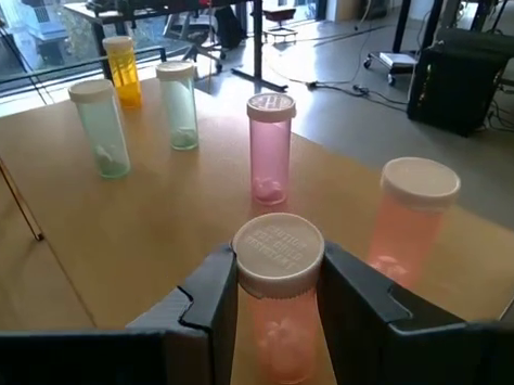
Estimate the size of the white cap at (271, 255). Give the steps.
True span ≈ 2.3 cm
Edges: (236, 255), (322, 255)
Span in pixels = 322 - 236 = 86 px
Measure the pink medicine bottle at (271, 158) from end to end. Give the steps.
True span ≈ 6.5 cm
Edges: (271, 93), (271, 204)
Span in pixels = 204 - 93 = 111 px
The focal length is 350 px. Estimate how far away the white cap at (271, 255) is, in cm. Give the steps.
Depth = focal length × true span / span in pixels = 350 × 2.3 / 86 = 9.4 cm
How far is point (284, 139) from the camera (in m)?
0.190
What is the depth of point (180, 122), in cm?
26.1
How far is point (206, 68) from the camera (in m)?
3.385
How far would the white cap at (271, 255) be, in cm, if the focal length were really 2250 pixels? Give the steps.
Depth = focal length × true span / span in pixels = 2250 × 2.3 / 86 = 60.2 cm
